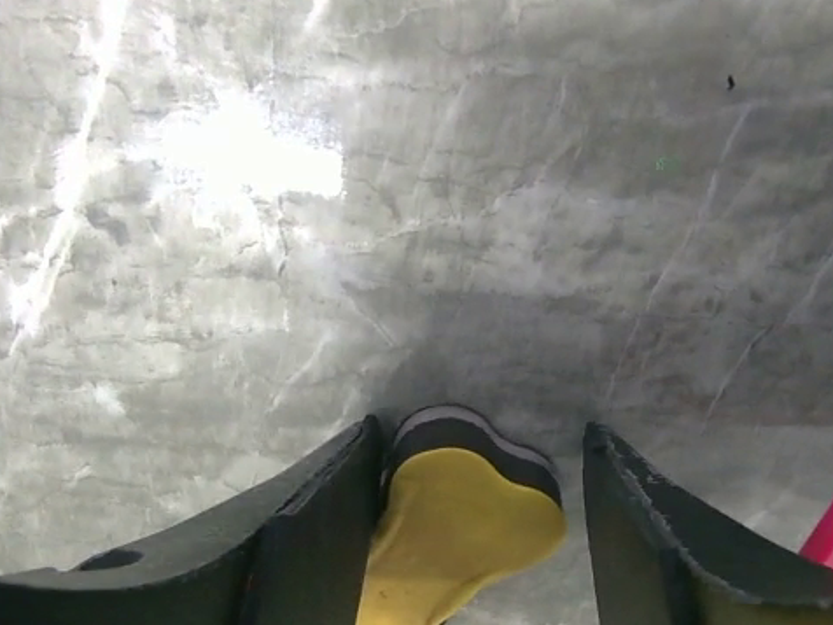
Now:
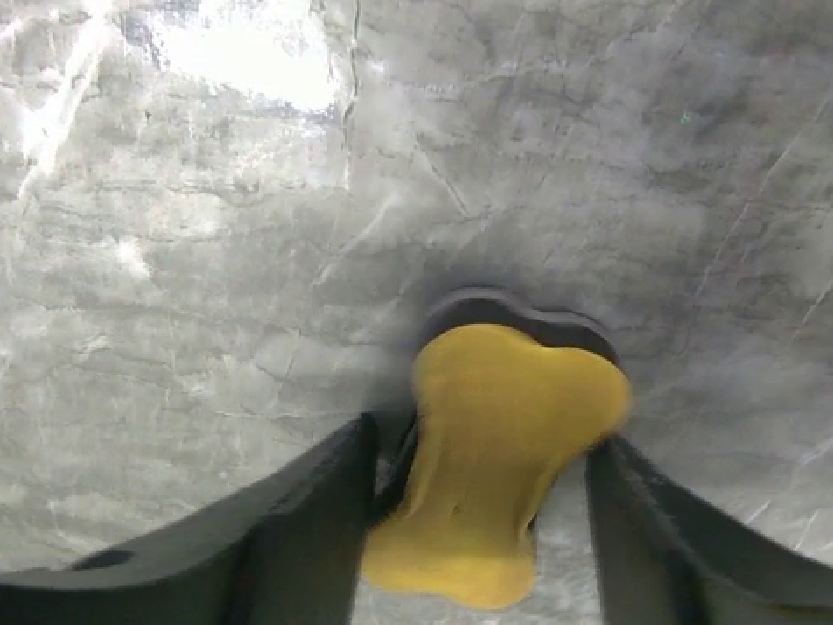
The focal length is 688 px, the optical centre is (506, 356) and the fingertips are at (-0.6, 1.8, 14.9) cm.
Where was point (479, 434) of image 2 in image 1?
[429, 536]
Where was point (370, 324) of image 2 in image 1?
[319, 442]
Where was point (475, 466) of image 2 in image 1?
[414, 562]
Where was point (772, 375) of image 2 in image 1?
[688, 463]
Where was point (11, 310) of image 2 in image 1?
[7, 449]
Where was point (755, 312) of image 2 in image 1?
[662, 409]
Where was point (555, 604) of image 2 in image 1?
out of view
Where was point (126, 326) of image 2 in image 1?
[108, 456]
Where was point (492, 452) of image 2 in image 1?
[435, 554]
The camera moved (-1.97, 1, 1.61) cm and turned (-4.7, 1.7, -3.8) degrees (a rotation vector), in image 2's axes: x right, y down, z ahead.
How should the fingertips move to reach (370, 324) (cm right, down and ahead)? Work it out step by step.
Same point in image 1: (319, 442)
Lens distortion: small
Corrected for the turn = (319, 442) rotated by (4.7, -1.7, 3.8) degrees = (295, 372)
Parallax in x = 295 - 370 = -75 px
Pixels from centre = 295 - 506 = -211 px
Depth = (focal length * move right - pixels from centre * move ahead) / parallax = (688 * (-1.97) - (-211) * 1.61) / (-75) = (-1355.36 - (-339.71)) / (-75) = -1015.65 / (-75) = 13.5 cm
Right of the camera = (x - centre x) * depth / focal length = (370 - 506) * 13.5 / 688 = -2.7 cm
Down from the camera = (y - centre y) * depth / focal length = (324 - 356) * 13.5 / 688 = -0.6 cm
Offset = (right, down, depth) - fingertips = (-2.7, -0.6, 13.5) - (-0.6, 1.8, 14.9) = (-2.1, -2.4, -1.4) cm
Would closing now pinch that exact spot? no
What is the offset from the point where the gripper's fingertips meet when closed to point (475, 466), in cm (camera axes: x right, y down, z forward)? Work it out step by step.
Same point in image 1: (414, 562)
Lens distortion: small
Corrected for the turn = (414, 562) rotated by (4.7, -1.7, 3.8) degrees = (384, 496)
Parallax in x = 384 - 475 = -91 px
Pixels from centre = 384 - 506 = -122 px
Depth = (focal length * move right - pixels from centre * move ahead) / parallax = (688 * (-1.97) - (-122) * 1.61) / (-91) = (-1355.36 - (-196.42)) / (-91) = -1158.94 / (-91) = 12.7 cm
Right of the camera = (x - centre x) * depth / focal length = (475 - 506) * 12.7 / 688 = -0.6 cm
Down from the camera = (y - centre y) * depth / focal length = (466 - 356) * 12.7 / 688 = 2.0 cm
Offset = (right, down, depth) - fingertips = (-0.6, 2.0, 12.7) - (-0.6, 1.8, 14.9) = (0.0, 0.2, -2.2) cm
Would closing now pinch that exact spot? maybe
